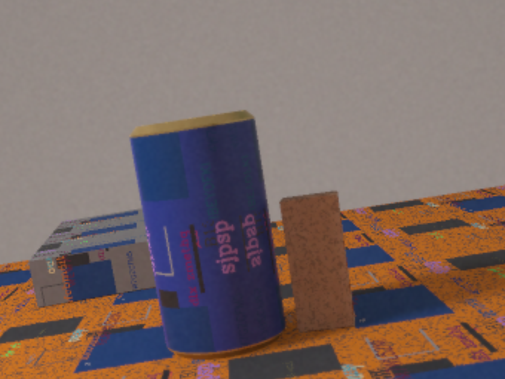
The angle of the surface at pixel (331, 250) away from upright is 0 deg.
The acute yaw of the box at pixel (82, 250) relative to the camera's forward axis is 6 deg.
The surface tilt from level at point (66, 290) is 90 deg.
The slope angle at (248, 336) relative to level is 90 deg.
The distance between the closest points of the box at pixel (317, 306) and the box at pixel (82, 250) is 18.6 cm.
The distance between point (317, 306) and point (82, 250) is 24.1 cm.
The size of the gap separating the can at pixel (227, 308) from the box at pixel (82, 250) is 14.8 cm.
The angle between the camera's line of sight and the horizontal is 6 deg.
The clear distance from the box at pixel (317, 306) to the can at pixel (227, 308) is 0.6 cm.
